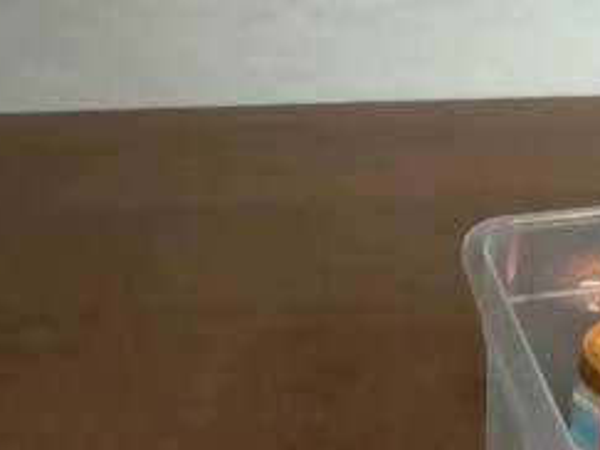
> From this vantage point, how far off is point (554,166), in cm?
51.4 centimetres
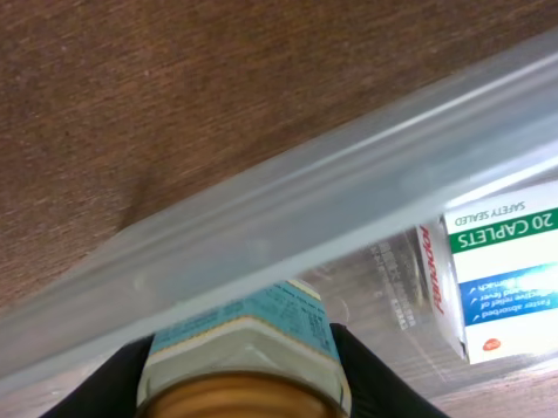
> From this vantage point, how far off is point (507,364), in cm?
15.0 centimetres
